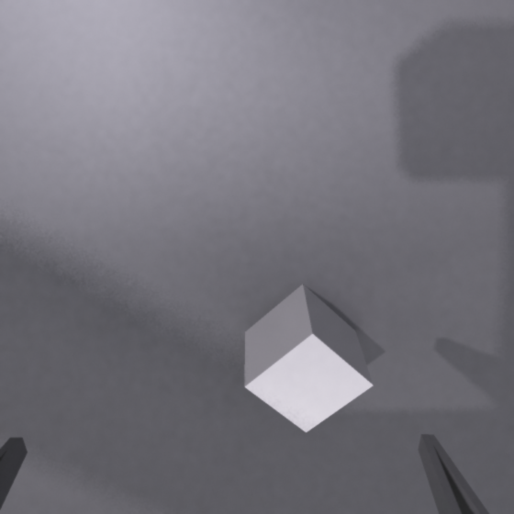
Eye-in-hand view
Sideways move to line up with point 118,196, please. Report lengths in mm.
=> 34 millimetres to the left.
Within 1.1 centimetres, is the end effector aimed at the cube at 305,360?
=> No.
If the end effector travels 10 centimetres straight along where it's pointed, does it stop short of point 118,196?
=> No.
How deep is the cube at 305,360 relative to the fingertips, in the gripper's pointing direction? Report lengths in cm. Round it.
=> About 3 centimetres.
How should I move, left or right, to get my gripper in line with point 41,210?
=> Left.
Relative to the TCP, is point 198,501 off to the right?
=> No.
